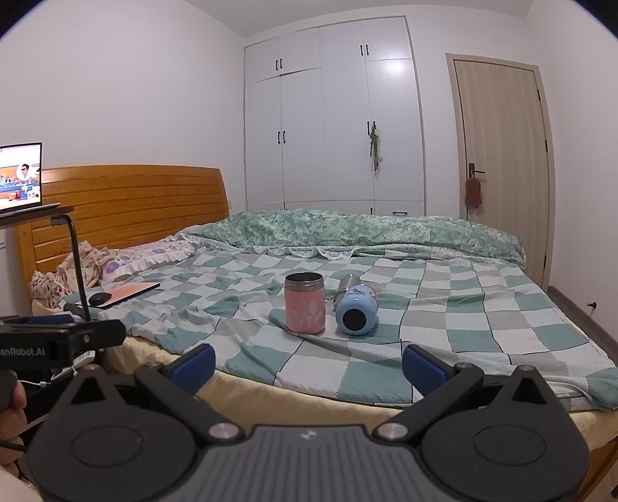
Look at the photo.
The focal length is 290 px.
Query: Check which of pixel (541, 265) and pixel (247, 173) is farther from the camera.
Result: pixel (247, 173)
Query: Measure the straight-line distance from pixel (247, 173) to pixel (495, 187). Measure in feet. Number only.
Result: 7.6
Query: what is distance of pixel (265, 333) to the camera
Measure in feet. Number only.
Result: 1.8
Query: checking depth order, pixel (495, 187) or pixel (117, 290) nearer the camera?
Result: pixel (117, 290)
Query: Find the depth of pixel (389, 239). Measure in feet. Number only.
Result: 4.0
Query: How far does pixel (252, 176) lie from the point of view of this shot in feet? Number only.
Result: 8.8
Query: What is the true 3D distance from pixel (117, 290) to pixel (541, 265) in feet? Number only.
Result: 9.5
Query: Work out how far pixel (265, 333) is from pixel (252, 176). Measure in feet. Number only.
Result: 8.1
